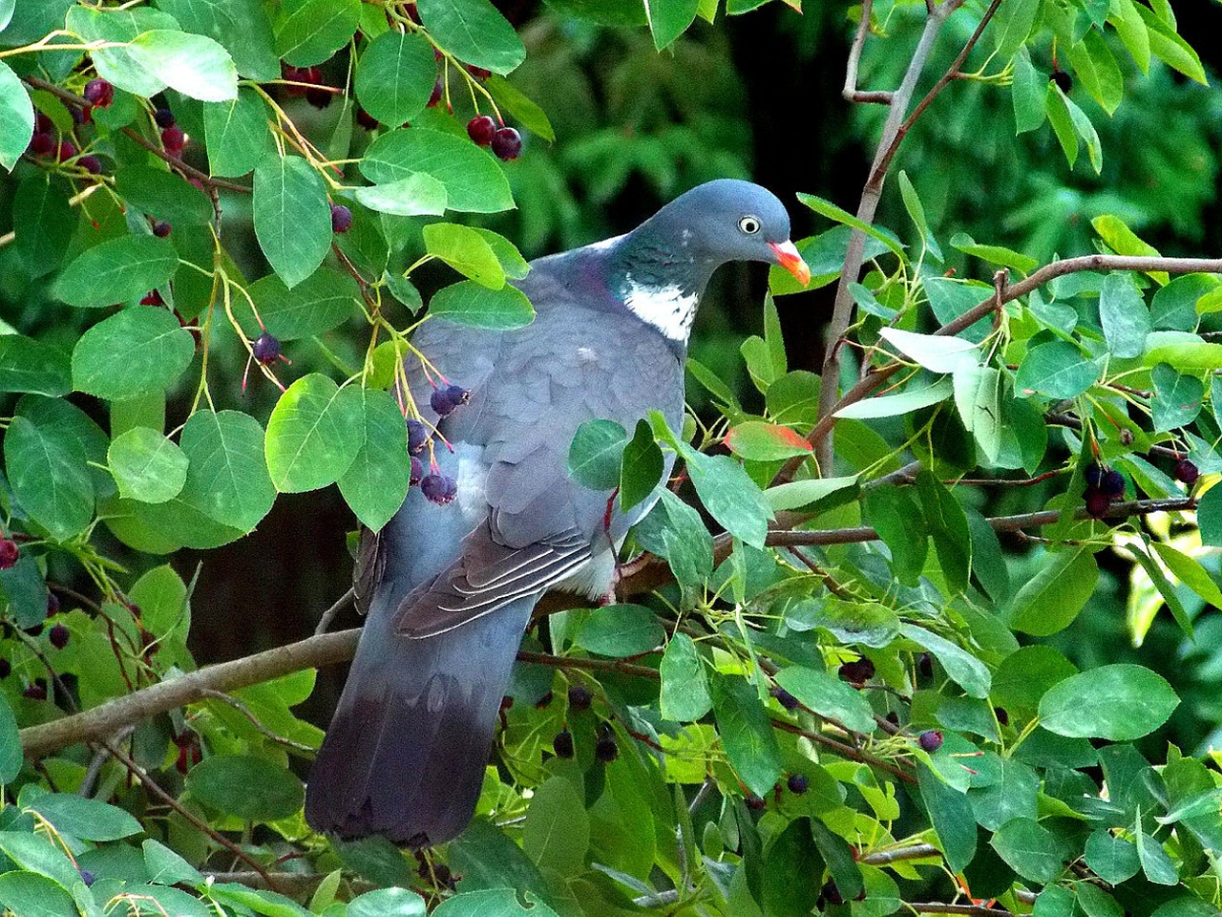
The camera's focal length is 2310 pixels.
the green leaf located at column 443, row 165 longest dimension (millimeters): 59
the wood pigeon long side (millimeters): 380
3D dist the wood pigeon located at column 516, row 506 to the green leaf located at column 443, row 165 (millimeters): 297
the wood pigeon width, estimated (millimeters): 139
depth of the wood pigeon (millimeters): 1166
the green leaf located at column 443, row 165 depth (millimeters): 905
